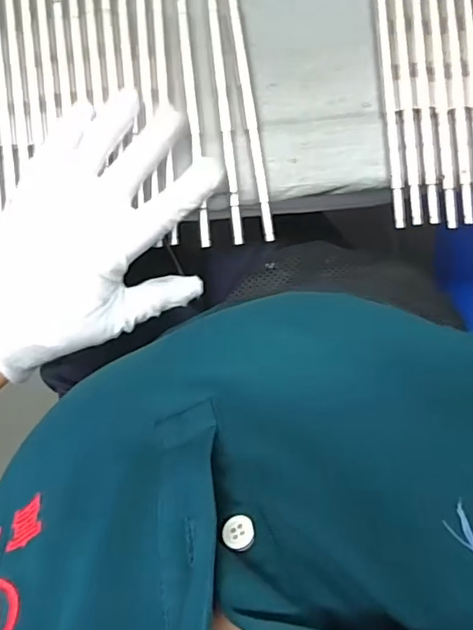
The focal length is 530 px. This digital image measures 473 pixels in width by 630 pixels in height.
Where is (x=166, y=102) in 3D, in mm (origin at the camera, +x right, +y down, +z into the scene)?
(-43, -131, 310)

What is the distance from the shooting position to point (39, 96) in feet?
1.02

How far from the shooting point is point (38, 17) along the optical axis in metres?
0.30

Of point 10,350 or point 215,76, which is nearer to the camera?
point 10,350

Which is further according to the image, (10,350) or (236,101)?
(236,101)

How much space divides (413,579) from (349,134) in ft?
0.81

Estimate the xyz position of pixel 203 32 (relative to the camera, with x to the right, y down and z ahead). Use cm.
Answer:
(-2.0, -17.3, 30.7)

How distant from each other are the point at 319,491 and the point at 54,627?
0.10m

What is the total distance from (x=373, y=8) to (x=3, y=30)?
0.743ft

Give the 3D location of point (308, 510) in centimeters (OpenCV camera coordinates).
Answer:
(2.3, 6.4, 18.3)

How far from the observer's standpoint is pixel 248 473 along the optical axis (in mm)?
198

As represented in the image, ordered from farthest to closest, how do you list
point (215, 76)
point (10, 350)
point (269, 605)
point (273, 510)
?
point (215, 76), point (10, 350), point (273, 510), point (269, 605)

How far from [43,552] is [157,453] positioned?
5.3 cm

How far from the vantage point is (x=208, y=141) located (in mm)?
315

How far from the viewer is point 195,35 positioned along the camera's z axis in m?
0.31

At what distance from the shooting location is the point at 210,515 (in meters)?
0.18

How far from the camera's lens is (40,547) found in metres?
0.20

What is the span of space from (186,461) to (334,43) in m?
0.26

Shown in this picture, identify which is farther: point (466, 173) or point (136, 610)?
point (466, 173)

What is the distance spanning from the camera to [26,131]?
314mm

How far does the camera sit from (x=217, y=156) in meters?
0.32

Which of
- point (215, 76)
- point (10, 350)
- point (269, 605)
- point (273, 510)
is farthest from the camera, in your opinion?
point (215, 76)
